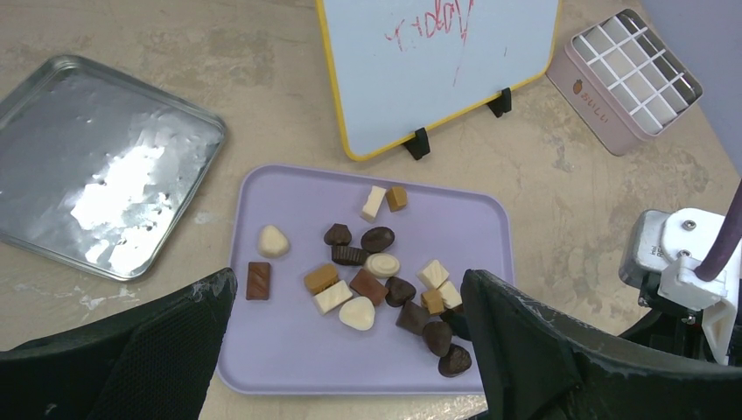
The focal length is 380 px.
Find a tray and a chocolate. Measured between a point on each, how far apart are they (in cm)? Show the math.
Tray: pixel (109, 144), depth ≈ 36.3 cm
Chocolate: pixel (377, 240), depth ≈ 38.4 cm
Difference across the image ≈ 27.8 cm
Depth difference = 38.4 - 36.3 = 2.1 cm
Total distance = √(difference across the image² + depth difference²) = √(27.8² + 2.1²) = 27.9 cm
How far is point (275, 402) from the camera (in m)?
0.333
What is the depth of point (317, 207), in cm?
40.0
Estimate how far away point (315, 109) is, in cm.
44.1
